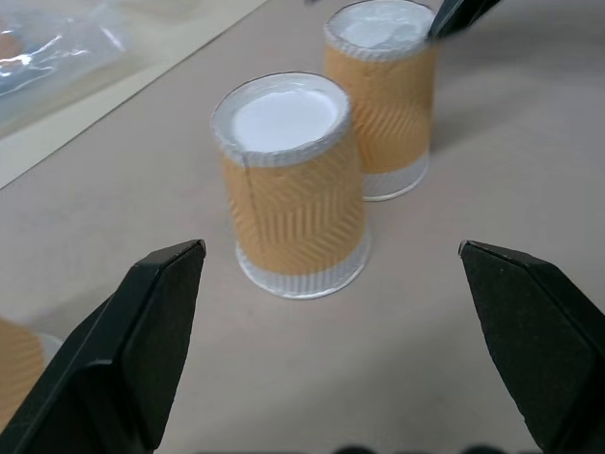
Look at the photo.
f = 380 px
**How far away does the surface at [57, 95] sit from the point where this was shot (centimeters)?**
34.5

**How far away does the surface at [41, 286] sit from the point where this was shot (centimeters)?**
22.8

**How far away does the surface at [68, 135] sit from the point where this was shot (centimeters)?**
31.3

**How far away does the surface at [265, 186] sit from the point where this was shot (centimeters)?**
15.3

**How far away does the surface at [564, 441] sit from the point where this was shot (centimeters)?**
6.6

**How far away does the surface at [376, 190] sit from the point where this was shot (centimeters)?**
23.1

